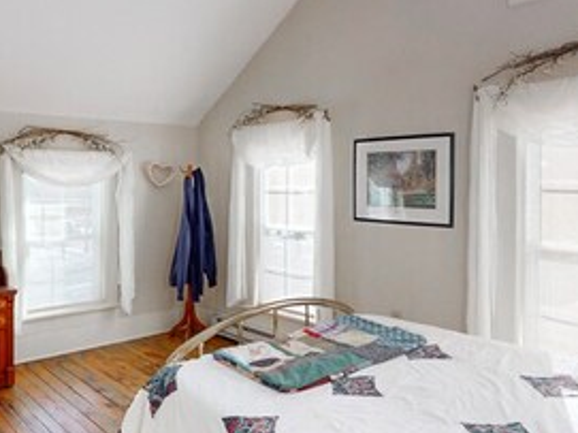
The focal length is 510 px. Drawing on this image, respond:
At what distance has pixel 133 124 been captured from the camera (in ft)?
15.5

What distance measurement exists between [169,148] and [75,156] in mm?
1020

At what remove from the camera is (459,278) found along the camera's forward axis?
3.33 m

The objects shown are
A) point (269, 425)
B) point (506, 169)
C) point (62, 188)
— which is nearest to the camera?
point (269, 425)

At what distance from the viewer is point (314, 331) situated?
2.78 m

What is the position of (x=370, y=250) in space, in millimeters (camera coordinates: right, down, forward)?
(555, 234, 3802)

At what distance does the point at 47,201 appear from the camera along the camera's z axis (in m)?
4.25

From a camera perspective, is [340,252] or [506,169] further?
[340,252]

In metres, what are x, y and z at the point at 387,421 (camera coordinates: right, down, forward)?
(0.31, 0.68, 1.81)

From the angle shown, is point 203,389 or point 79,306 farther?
point 79,306

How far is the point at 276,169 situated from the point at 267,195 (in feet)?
0.81

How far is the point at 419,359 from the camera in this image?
8.07ft

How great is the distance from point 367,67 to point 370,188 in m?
0.88

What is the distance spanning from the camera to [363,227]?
3.83m

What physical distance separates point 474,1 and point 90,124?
10.5 ft

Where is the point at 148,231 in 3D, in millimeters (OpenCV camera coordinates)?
(-1422, 139, 4971)

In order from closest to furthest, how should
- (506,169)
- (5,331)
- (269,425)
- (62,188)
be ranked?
1. (269,425)
2. (506,169)
3. (5,331)
4. (62,188)

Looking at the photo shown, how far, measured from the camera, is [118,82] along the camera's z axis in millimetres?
4176

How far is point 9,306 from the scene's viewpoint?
367 cm

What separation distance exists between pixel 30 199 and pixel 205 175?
172 centimetres

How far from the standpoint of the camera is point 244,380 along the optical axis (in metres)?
2.11

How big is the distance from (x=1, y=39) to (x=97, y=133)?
1263 mm
